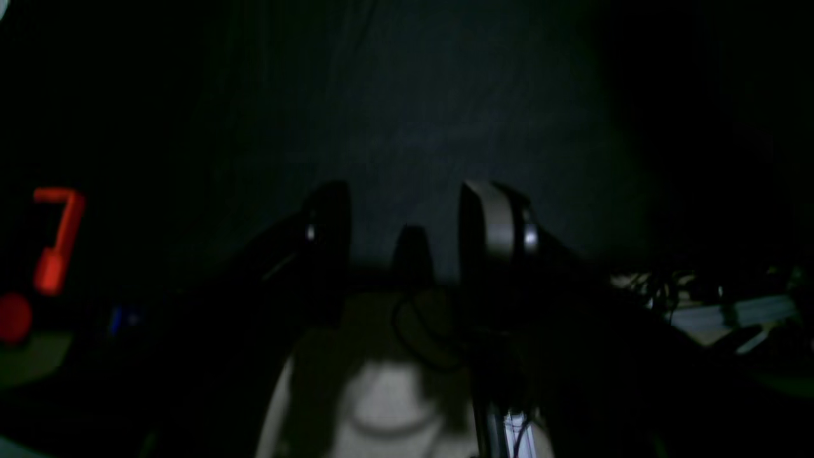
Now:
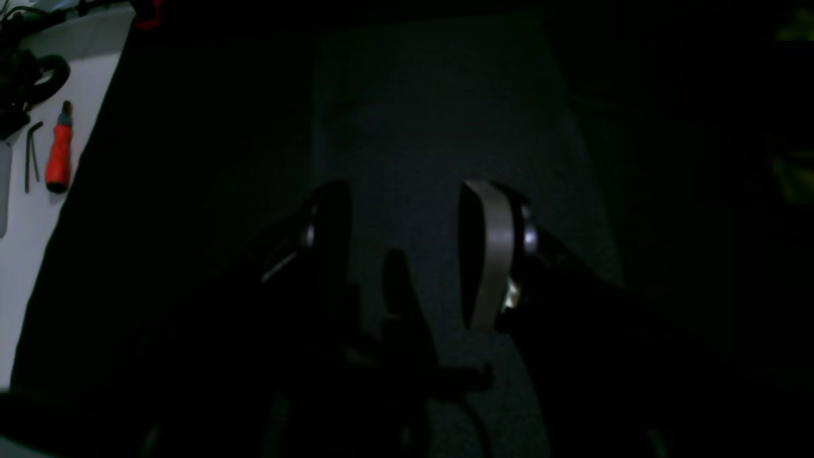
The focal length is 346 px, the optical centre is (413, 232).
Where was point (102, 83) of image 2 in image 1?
out of view
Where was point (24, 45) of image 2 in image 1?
out of view
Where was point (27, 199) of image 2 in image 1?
out of view
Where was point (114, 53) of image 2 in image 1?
out of view
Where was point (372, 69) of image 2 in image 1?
out of view
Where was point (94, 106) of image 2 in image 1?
out of view
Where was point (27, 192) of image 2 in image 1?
out of view
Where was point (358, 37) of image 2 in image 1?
out of view
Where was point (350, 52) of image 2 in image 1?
out of view
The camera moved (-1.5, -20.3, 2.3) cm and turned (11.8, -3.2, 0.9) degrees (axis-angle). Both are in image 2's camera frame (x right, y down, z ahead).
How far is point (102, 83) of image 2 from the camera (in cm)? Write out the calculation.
In image 1: out of view, so can't triangulate
Depth by eye ≈ 38.8 cm
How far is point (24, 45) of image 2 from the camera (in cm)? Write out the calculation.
In image 1: out of view, so can't triangulate
Depth by eye ≈ 43.2 cm
